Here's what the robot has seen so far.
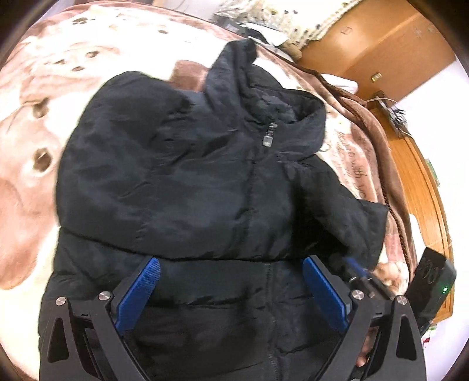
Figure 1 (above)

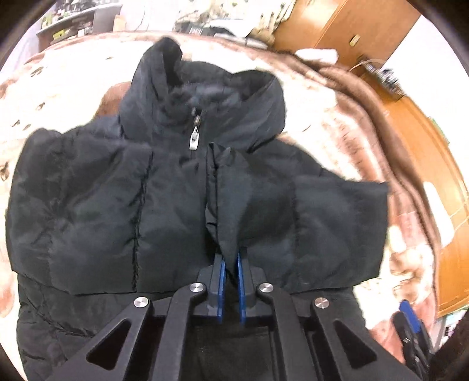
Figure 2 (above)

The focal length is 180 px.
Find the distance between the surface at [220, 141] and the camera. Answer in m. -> It's 0.240 metres away.
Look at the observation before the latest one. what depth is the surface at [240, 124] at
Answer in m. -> Looks like 0.246 metres.
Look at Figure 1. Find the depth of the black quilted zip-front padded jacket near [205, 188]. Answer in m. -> The black quilted zip-front padded jacket near [205, 188] sits about 0.163 metres away.
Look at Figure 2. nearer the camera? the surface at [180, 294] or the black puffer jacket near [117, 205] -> The surface at [180, 294] is nearer the lens.
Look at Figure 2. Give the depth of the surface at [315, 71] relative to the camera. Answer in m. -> Estimated at 0.620 metres.
